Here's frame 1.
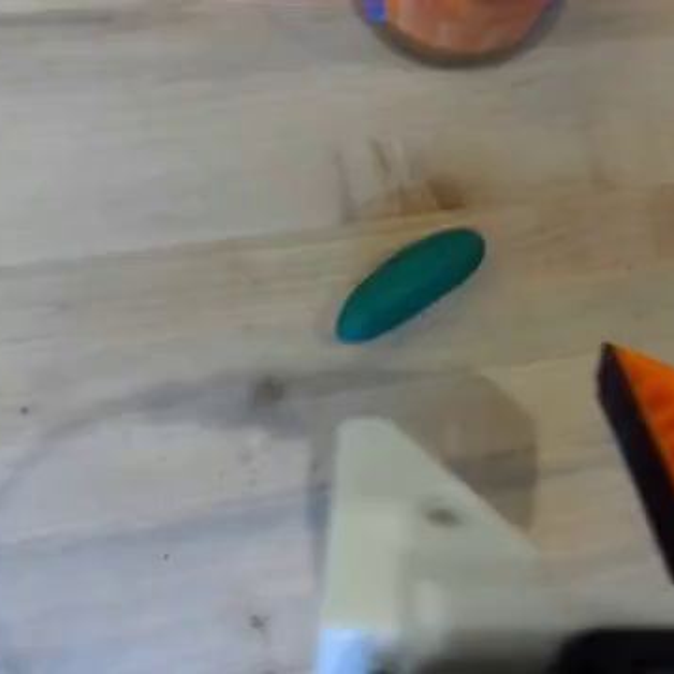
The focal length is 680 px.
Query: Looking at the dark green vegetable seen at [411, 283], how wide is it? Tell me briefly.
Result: 1.3 inches or so.
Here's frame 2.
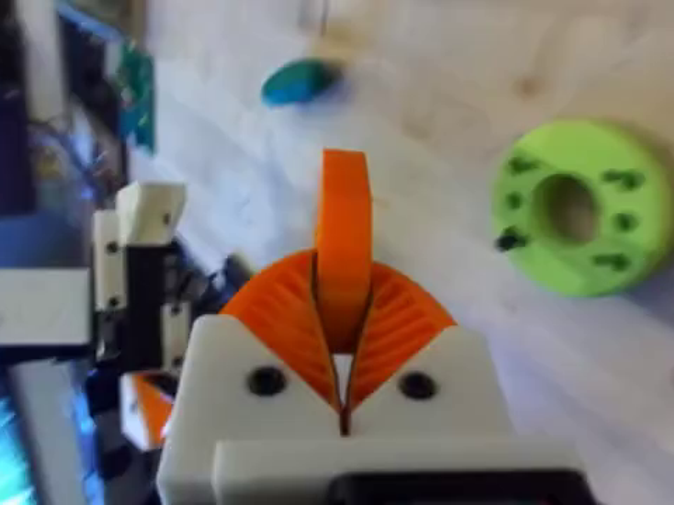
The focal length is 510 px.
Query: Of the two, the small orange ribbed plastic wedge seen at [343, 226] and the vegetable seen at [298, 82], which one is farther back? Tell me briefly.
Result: Probably the vegetable.
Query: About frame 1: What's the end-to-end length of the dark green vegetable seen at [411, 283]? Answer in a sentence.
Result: That's around 3.6 inches.
